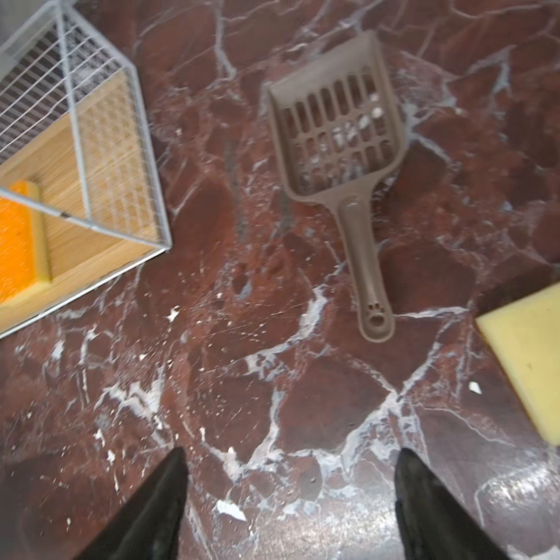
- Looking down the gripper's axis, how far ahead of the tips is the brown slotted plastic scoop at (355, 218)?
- Roughly 0.147 metres
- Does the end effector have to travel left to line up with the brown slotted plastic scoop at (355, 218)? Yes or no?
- No
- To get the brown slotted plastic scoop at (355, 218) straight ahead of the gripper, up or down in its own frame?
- Up
